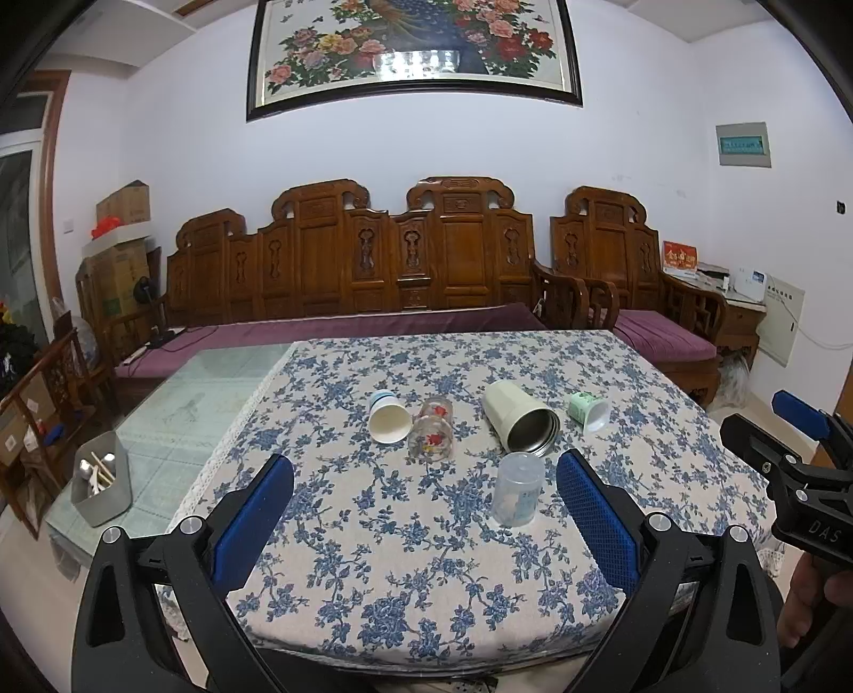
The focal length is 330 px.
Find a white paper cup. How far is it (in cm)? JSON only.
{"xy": [389, 422], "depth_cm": 51.3}
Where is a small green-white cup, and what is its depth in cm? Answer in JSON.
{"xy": [587, 410], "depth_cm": 49.4}
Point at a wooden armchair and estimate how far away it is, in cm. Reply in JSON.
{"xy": [602, 239], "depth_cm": 147.0}
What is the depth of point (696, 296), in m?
1.192
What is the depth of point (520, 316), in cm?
139.7
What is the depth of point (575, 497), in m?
0.096
